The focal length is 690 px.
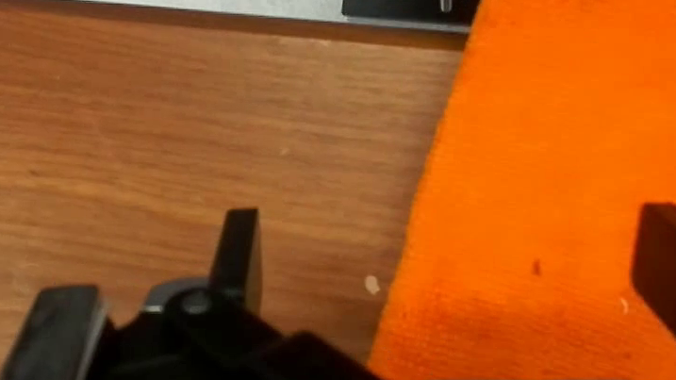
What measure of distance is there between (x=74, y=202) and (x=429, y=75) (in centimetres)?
12.6

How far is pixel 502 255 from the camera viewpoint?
206mm

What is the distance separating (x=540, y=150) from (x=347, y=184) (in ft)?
0.196

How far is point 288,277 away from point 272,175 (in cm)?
3.3

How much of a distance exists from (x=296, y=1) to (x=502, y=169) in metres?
0.786

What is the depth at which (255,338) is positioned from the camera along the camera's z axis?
105 mm

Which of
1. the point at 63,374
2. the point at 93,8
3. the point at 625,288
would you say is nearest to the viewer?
the point at 63,374

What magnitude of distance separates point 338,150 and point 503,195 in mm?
53

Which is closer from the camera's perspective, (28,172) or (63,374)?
(63,374)

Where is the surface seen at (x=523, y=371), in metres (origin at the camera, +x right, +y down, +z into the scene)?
(0.054, 0.053, 0.206)

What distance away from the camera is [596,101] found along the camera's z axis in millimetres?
200

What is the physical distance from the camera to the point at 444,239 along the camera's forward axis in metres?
0.207

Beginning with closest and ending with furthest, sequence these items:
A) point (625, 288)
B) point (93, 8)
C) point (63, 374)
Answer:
point (63, 374)
point (625, 288)
point (93, 8)

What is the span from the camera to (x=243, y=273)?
127mm

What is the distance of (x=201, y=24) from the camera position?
8.86 inches

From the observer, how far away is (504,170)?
0.204 meters

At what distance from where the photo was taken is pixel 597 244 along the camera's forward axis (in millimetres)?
201

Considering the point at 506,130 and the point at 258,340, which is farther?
the point at 506,130

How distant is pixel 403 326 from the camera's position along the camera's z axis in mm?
210

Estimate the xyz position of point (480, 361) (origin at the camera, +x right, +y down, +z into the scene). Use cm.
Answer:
(4.2, 5.1, 20.8)

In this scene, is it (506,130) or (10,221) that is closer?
(506,130)

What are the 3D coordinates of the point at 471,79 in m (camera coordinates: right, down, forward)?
(0.040, -0.033, 0.204)

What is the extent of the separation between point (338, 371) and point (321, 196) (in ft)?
0.431
